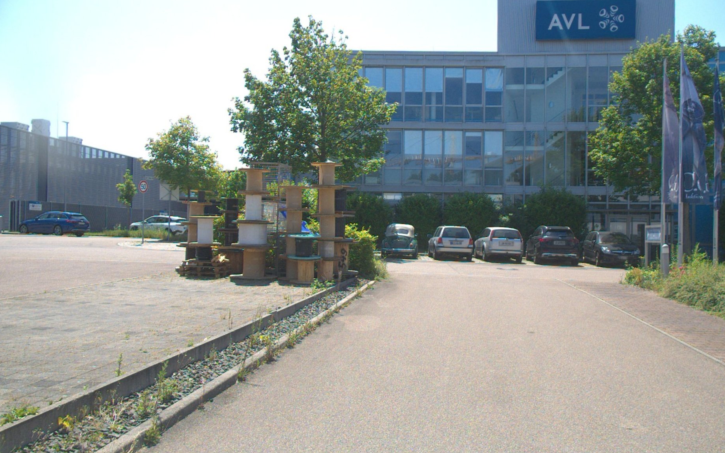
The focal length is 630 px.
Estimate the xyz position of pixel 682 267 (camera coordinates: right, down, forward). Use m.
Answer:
(7.80, 0.95, 15.35)

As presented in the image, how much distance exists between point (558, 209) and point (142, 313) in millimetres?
27263

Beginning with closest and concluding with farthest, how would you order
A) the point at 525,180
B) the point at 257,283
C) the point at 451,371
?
the point at 451,371 < the point at 257,283 < the point at 525,180

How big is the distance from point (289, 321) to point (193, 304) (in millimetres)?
2051

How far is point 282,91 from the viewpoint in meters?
28.4

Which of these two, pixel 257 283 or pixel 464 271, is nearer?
pixel 257 283

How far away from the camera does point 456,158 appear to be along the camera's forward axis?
38.0 m

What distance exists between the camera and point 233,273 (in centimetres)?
1659

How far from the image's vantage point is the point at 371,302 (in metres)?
13.1

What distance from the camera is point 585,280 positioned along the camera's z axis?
64.3ft

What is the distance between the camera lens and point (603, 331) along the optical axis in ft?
31.1

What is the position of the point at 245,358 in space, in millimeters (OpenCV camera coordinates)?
(-1303, 1407, 7074)

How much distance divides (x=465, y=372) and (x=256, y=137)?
24359 millimetres

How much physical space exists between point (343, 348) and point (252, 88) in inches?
877

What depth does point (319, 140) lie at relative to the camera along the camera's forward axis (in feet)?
91.9

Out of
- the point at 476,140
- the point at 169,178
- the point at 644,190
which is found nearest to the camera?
the point at 644,190

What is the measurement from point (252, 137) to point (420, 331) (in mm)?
21460

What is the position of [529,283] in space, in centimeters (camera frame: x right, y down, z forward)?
(462, 150, 1750)

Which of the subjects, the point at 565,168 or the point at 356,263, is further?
the point at 565,168

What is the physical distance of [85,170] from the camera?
70056mm

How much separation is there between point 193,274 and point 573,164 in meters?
30.3

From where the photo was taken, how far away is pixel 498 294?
14499 mm

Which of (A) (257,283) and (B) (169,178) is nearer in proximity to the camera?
(A) (257,283)
